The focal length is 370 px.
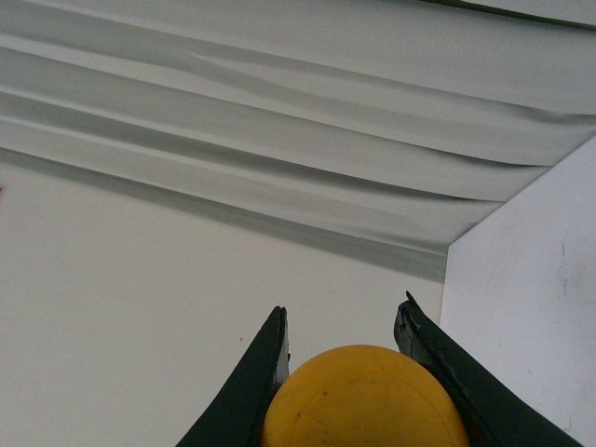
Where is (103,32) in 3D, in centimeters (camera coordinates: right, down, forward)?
(-23.2, -23.3, 43.7)

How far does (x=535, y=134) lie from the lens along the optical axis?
0.46 metres

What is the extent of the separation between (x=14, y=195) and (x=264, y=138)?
70.7 cm

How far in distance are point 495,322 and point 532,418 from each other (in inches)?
23.75

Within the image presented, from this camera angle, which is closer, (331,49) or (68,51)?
(331,49)

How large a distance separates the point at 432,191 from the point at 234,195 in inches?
15.75

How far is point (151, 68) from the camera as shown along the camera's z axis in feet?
1.56

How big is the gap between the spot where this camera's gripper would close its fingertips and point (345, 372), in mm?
34

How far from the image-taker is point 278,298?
815 mm

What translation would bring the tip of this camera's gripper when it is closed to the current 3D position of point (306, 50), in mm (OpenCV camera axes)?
(1, -209, 289)

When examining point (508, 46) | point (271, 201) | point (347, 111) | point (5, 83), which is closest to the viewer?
point (508, 46)

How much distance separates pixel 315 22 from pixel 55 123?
0.55 meters

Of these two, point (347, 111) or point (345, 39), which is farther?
point (347, 111)

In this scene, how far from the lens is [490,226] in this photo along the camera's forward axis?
2.195ft

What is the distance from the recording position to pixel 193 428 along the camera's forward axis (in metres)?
0.06

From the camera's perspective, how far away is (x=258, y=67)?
44.0cm

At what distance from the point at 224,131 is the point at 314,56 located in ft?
0.74

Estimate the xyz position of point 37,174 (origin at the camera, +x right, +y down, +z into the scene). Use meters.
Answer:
(-0.638, -0.131, 0.899)

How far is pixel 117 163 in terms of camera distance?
0.77 m

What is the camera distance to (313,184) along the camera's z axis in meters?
0.68

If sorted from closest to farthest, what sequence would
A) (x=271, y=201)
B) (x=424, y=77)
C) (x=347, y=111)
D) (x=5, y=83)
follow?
(x=424, y=77)
(x=347, y=111)
(x=5, y=83)
(x=271, y=201)

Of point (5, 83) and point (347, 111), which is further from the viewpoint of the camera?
point (5, 83)

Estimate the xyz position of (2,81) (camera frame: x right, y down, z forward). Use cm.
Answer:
(-46.8, -23.1, 58.1)

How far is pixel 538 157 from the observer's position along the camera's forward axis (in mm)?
507

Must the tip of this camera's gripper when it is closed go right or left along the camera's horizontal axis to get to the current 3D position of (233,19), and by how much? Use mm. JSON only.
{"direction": "left", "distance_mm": 74}

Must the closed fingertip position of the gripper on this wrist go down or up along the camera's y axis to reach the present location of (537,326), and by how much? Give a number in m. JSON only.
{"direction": "down", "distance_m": 0.108}

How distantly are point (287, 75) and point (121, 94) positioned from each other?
0.27 m
